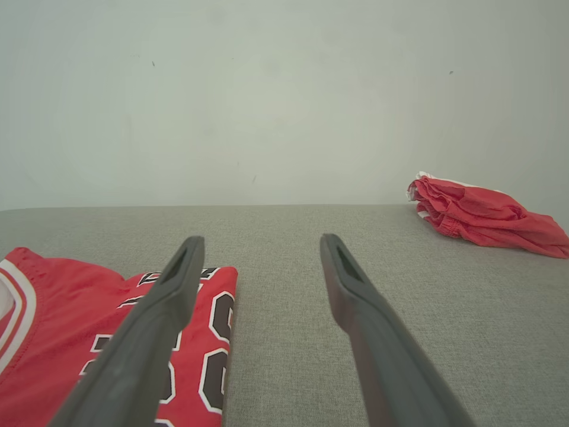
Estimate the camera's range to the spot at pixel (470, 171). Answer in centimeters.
63.4 centimeters
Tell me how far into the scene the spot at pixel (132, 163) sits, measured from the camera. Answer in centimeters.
67.6 centimeters
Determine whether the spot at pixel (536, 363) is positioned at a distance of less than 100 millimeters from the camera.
No
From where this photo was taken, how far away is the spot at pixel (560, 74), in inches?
21.9 inches
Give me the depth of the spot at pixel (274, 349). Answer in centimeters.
22.0 centimeters
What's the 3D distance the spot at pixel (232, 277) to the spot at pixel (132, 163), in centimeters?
55.3 centimeters
